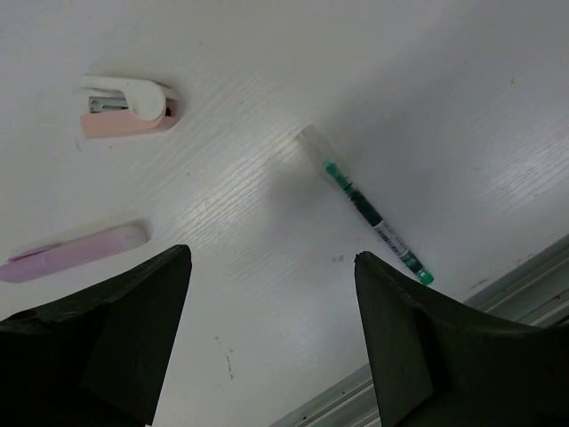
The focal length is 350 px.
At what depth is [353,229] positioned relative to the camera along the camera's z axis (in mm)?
253

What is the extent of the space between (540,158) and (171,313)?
0.249 m

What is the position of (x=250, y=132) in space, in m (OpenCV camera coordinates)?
(-0.024, -0.060, 0.246)

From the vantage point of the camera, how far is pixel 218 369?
0.288 metres

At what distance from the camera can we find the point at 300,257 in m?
0.261

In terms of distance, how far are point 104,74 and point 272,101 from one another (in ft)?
0.402

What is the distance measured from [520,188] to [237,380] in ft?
0.848

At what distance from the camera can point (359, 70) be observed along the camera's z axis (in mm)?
231

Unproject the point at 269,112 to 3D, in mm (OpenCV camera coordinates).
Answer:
(-10, -72, 242)

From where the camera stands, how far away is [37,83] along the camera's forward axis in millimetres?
253

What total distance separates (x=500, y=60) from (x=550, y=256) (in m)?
0.139

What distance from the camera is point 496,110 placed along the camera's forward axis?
228 mm

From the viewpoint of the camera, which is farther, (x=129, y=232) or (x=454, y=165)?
(x=129, y=232)

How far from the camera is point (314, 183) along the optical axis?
24.9 cm

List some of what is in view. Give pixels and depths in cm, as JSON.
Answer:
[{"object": "lilac pen", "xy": [76, 254], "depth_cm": 26.3}, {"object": "small pink-and-white block", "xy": [132, 106], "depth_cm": 22.5}]

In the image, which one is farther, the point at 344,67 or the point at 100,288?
the point at 344,67

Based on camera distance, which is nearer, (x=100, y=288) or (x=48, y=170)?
(x=100, y=288)

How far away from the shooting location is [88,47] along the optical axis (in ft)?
0.802
